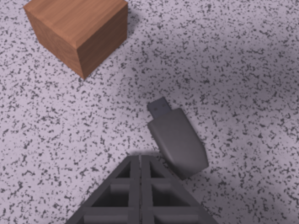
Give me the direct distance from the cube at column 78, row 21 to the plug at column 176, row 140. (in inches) Approximately 2.2 inches.
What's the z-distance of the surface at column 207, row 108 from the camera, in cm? Estimated at 12.4 centimeters.
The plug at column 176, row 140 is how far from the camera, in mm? Roughly 112 millimeters from the viewpoint.
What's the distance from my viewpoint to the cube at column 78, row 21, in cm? About 10.1 centimeters.
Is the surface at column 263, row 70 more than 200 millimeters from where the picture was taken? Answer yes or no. no
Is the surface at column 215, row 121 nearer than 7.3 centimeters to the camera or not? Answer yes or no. no
